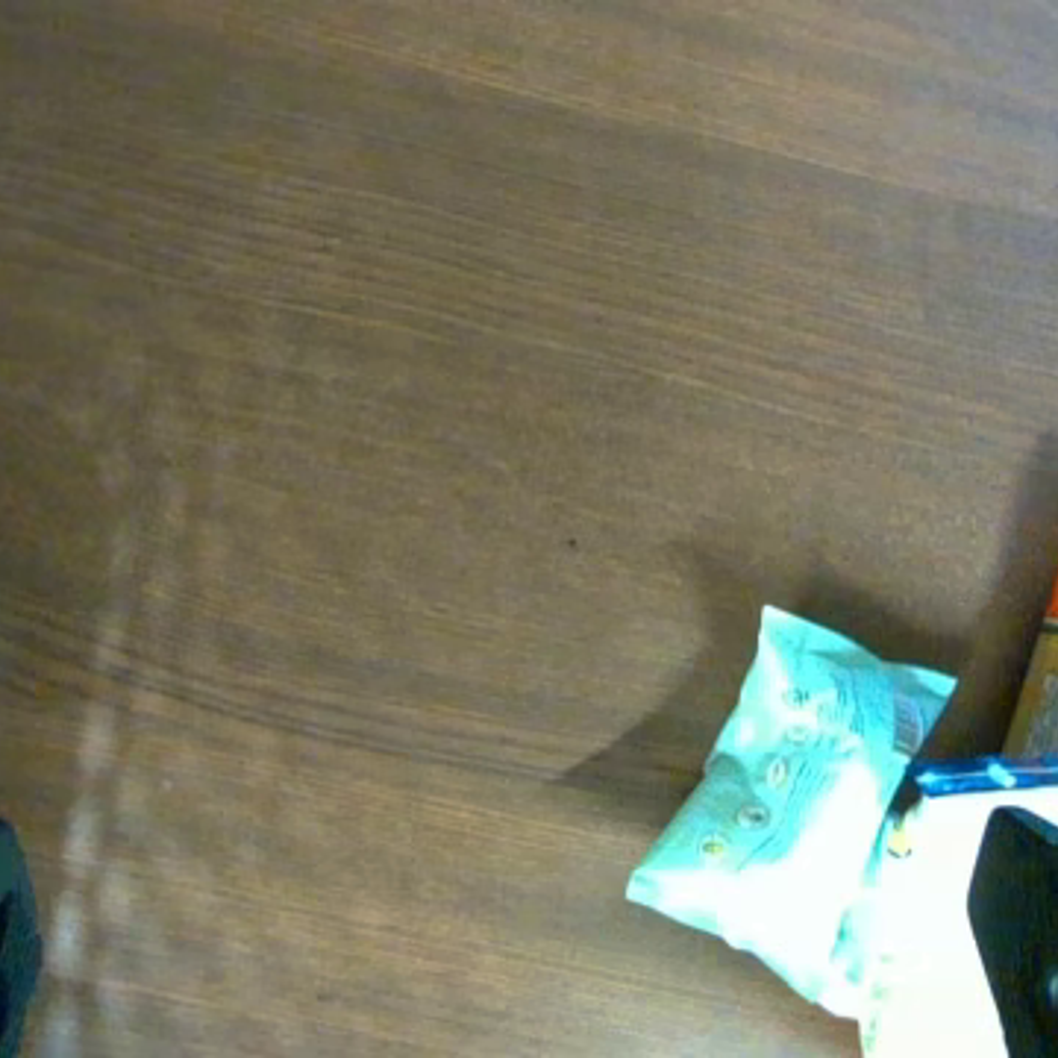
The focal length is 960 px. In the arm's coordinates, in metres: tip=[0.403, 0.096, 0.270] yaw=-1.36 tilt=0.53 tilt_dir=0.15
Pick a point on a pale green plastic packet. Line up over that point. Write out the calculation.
Pale green plastic packet: pixel (750, 871)
Going straight down, the gripper lands at: (480, 669)
Error right in the picture ≈ 0.094 m
Error up in the picture ≈ -0.067 m
Picture right, in the arm's axes = (cos(yaw), sin(yaw)) = (cos(-1.36), sin(-1.36)) = (0.209, -0.978)
Picture up, in the arm's axes = (-sin(yaw), cos(yaw)) = (0.978, 0.209)
Move = error right × picture right + error up × picture up = 0.094 × (0.209, -0.978) + (-0.067) × (0.978, 0.209) = (-0.046, -0.106) m
Target = tip + move = (0.403, 0.096) + (-0.046, -0.106) = (0.357, -0.010) m
Distance to move = √((-0.046)² + (-0.106)²) = 0.116 m
Lined up already (within 0.02 m)? 0.116 ≥ 0.02, so no
